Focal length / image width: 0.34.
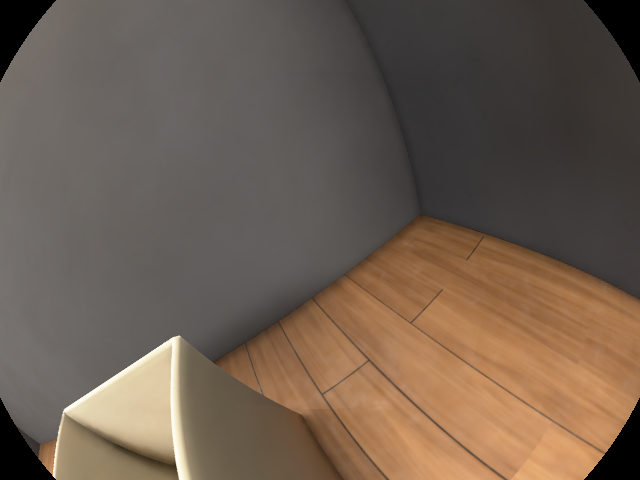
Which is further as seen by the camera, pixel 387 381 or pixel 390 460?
pixel 387 381

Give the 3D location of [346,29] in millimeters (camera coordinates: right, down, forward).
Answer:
(87, -693, 462)

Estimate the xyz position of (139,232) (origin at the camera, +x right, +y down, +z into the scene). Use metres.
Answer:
(-0.445, -0.018, 0.399)

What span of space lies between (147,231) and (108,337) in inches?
16.04

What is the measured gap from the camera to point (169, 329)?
49.4 centimetres

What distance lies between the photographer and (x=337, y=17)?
17.01 inches

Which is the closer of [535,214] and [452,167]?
[535,214]

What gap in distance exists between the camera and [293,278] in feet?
2.12

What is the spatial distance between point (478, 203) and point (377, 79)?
0.54 metres

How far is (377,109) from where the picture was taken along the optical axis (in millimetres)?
607

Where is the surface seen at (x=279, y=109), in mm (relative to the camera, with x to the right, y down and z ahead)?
(-104, -337, 478)

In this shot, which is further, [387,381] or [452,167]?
[452,167]

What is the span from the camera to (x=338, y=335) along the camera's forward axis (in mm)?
545

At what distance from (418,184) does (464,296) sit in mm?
474

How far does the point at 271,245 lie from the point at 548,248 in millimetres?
835

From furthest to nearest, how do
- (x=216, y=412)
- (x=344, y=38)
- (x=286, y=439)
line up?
(x=344, y=38)
(x=286, y=439)
(x=216, y=412)

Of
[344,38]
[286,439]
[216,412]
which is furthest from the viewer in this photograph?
[344,38]

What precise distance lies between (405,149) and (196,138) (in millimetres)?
688

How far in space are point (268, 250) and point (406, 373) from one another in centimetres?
46.9

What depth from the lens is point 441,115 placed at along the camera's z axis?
502 millimetres

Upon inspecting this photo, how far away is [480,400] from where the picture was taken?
251 millimetres

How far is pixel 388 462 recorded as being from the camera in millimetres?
229

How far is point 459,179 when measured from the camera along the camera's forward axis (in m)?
0.58
